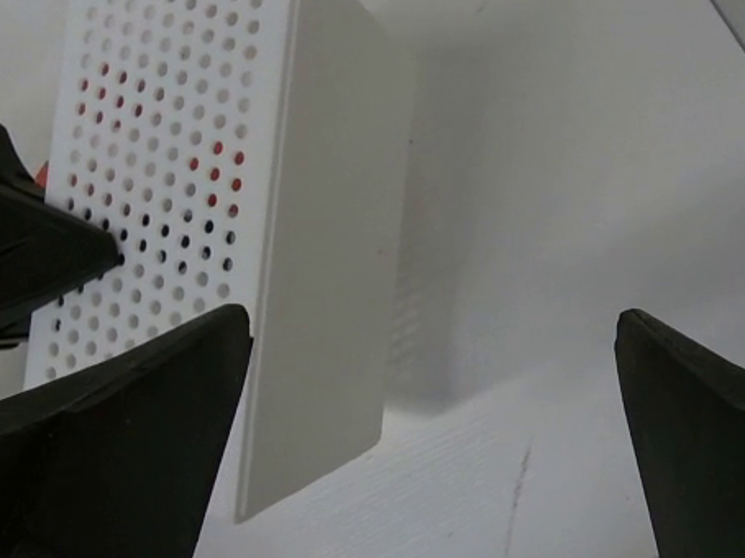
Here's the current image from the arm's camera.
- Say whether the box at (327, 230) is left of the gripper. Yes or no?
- yes
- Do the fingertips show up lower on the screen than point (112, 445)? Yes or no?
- no
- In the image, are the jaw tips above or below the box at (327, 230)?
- below
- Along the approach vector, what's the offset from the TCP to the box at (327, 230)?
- around 0.084 metres
